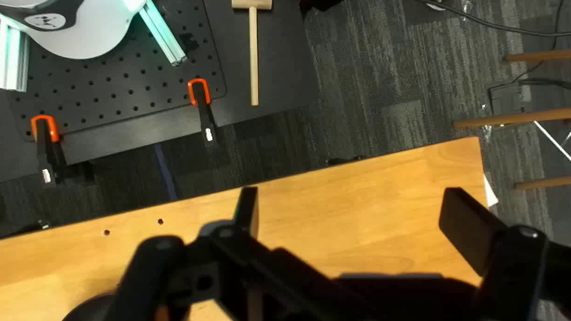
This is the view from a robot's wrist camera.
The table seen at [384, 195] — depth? 0.58 meters
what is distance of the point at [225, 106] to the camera 0.54 meters
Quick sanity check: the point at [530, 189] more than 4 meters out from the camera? nope
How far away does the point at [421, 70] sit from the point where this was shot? 1.37 meters
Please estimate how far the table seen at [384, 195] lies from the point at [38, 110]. 0.55 meters
